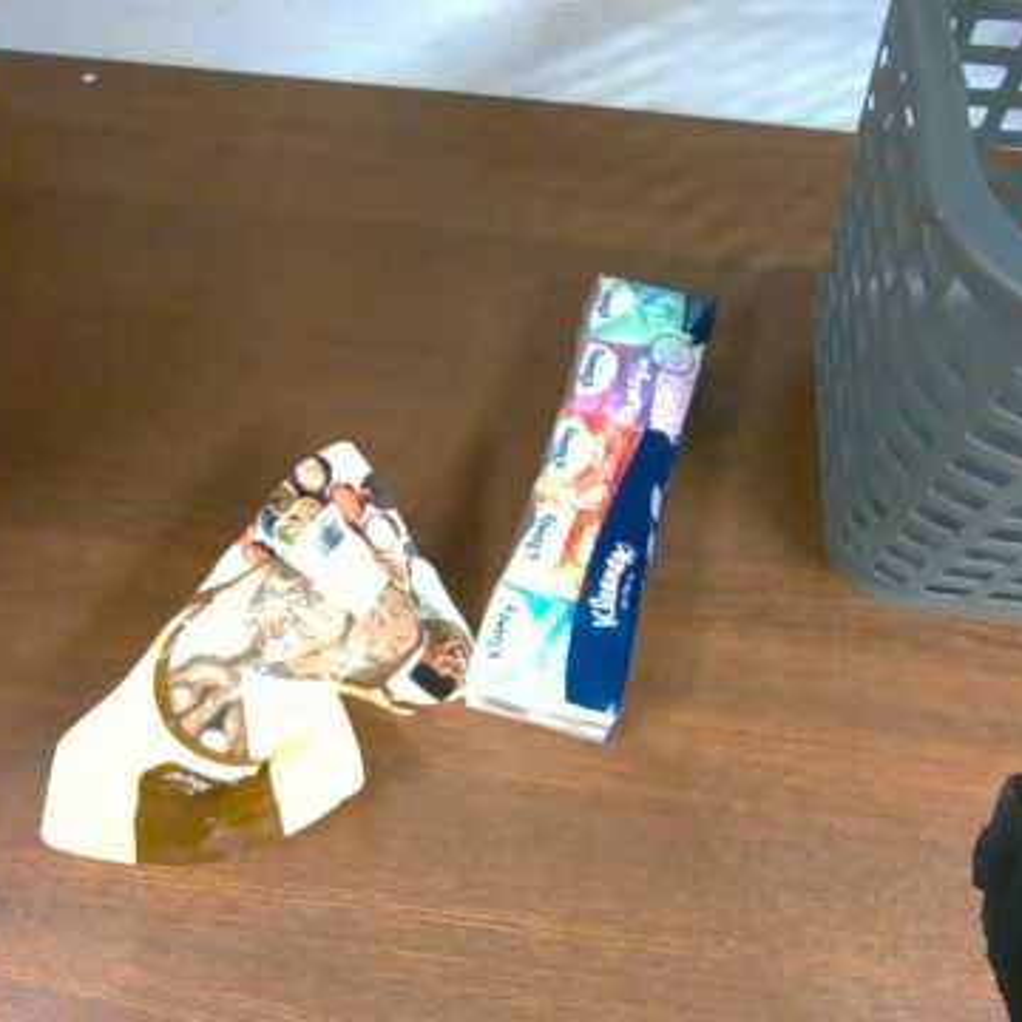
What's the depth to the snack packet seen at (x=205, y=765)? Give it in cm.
Approximately 42.3cm.
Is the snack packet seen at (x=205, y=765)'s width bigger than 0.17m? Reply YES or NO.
NO.
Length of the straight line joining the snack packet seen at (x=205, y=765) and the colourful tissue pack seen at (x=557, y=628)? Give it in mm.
Approximately 174mm.
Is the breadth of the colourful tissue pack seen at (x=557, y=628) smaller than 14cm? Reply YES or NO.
YES.
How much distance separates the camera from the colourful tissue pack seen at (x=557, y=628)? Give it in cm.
Approximately 44.0cm.
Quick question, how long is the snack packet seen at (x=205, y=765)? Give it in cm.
Approximately 19.3cm.
